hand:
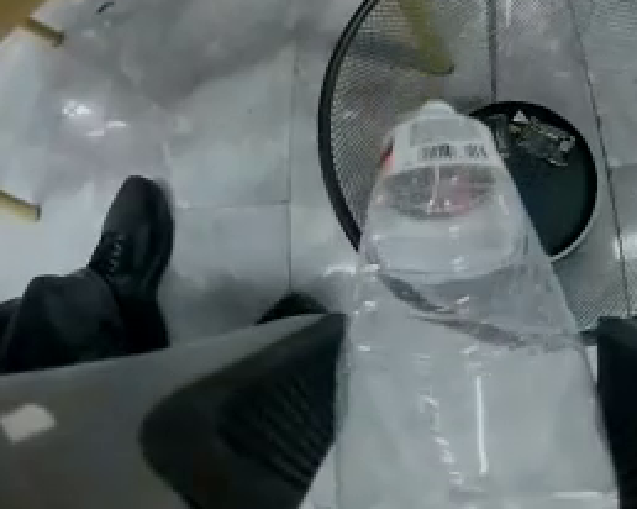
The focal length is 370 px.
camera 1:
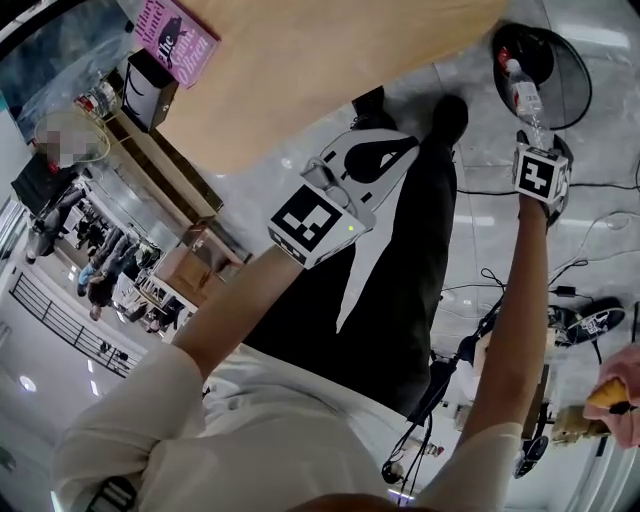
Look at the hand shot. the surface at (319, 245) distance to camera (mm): 490
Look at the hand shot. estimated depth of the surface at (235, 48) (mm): 553
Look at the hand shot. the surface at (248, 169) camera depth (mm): 535
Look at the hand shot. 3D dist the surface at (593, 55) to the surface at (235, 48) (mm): 535
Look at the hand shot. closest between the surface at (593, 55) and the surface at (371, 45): surface at (371, 45)
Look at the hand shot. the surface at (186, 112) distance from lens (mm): 589
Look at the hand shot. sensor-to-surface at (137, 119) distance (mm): 640
